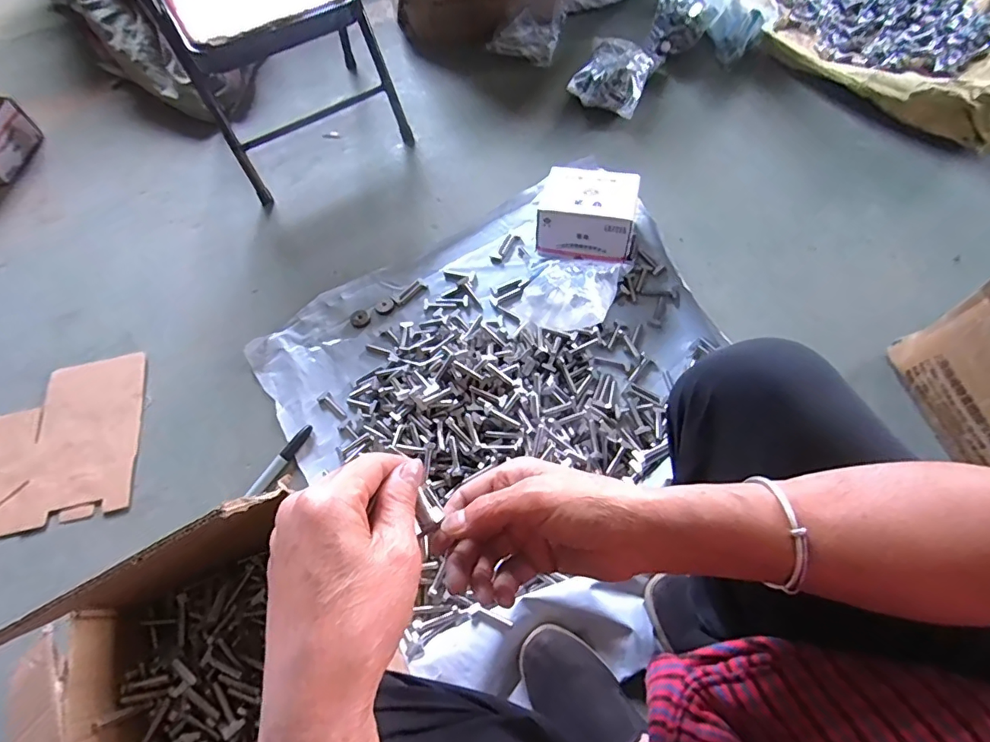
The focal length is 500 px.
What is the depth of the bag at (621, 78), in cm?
98.0
